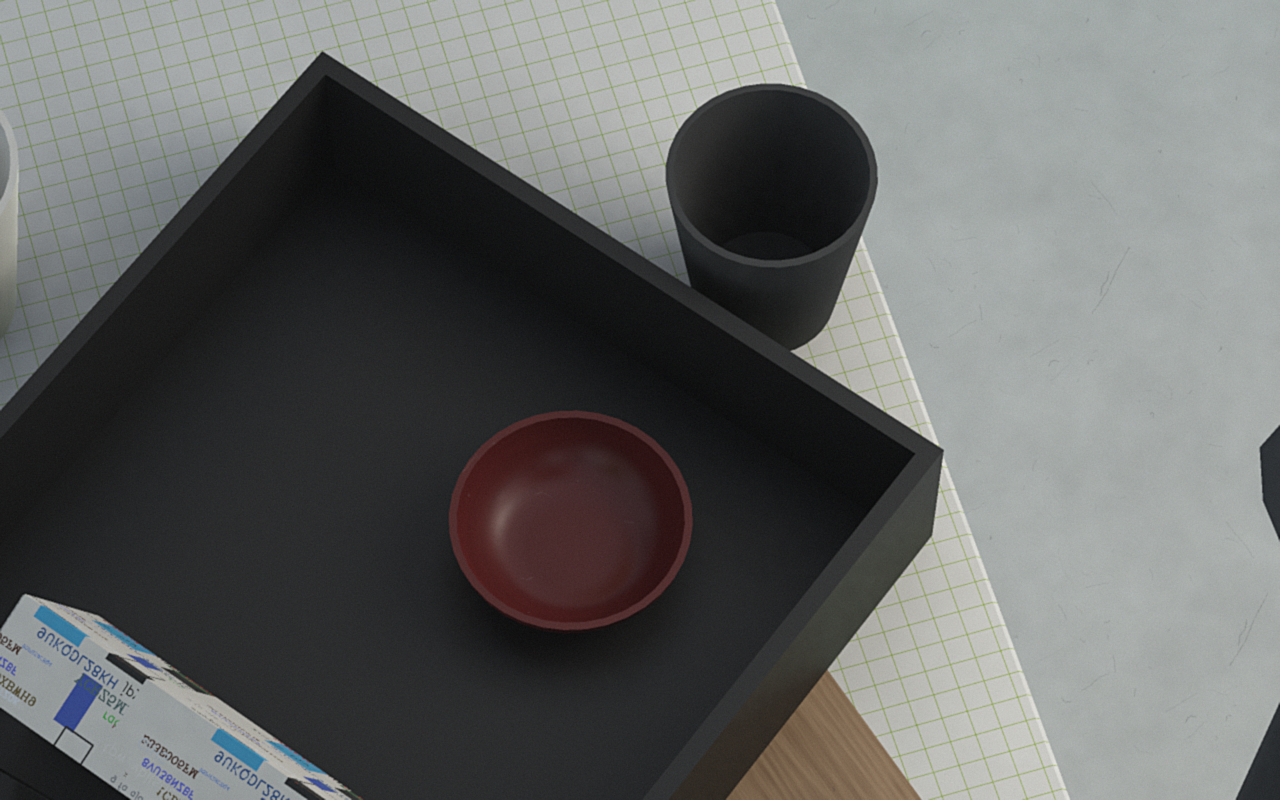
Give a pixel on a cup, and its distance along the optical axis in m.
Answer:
(771, 204), 1.899 m

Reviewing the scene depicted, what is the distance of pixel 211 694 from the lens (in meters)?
1.800

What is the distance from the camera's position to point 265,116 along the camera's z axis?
1854 millimetres

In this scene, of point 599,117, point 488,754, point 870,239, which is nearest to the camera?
point 488,754

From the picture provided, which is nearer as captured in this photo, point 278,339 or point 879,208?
point 278,339

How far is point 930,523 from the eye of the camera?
1.840 m

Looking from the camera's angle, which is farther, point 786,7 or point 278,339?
point 786,7

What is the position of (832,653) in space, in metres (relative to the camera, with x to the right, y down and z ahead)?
(0.075, 0.098, 1.819)

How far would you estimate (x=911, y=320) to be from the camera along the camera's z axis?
2828mm

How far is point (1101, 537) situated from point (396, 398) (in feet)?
3.153

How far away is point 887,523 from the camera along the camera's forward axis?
1776mm

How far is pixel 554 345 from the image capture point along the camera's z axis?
6.199 feet

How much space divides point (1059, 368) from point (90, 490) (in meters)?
1.065

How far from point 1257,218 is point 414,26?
1015mm

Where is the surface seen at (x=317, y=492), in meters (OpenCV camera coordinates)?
(-0.128, 0.037, 1.859)

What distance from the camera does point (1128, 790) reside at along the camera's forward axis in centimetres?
268.8

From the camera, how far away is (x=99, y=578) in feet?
6.040

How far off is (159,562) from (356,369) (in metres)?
0.114
